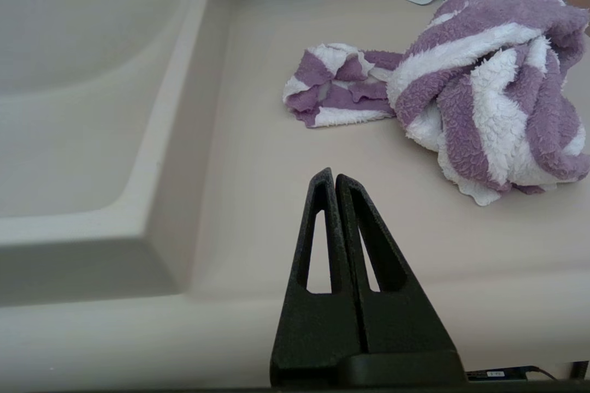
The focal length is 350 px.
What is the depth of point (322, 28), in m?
0.380
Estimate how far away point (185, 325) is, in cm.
18.2
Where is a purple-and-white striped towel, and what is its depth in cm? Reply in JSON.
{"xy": [469, 89], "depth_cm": 20.3}
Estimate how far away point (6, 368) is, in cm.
17.5
